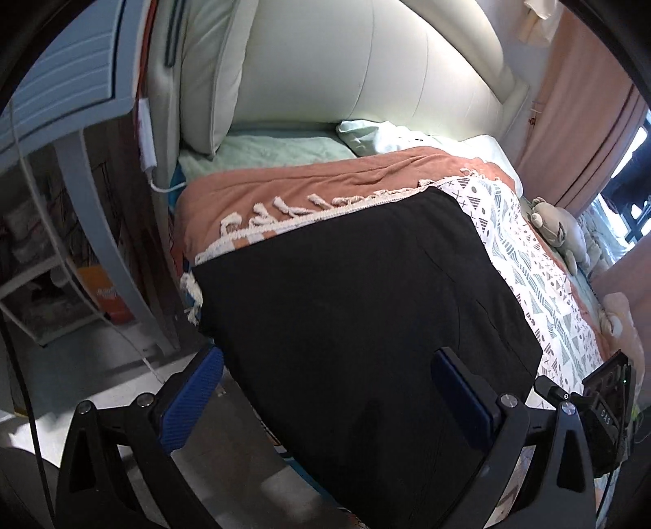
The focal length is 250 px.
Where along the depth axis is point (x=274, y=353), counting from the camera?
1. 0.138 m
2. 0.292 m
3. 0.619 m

1.

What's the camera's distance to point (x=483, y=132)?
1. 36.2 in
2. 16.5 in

1.

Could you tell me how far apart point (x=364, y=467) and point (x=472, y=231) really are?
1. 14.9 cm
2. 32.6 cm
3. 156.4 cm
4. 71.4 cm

2.

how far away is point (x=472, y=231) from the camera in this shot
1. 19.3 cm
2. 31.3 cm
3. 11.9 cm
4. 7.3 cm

2.

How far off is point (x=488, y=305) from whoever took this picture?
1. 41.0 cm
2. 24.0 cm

2.

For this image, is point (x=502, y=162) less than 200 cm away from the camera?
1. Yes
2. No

1.

